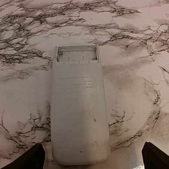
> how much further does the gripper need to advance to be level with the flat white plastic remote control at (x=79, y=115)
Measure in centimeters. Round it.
2 centimeters.
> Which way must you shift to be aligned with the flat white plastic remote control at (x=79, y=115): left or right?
Left.
